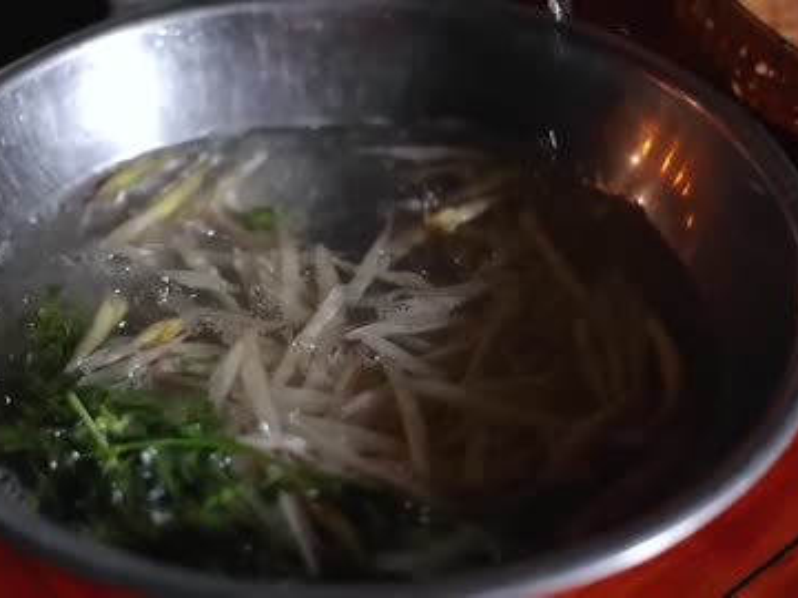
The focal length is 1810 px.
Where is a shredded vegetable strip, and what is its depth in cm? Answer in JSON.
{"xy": [98, 328], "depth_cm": 58.8}
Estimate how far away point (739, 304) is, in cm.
57.1
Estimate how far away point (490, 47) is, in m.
0.656
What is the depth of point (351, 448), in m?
0.551
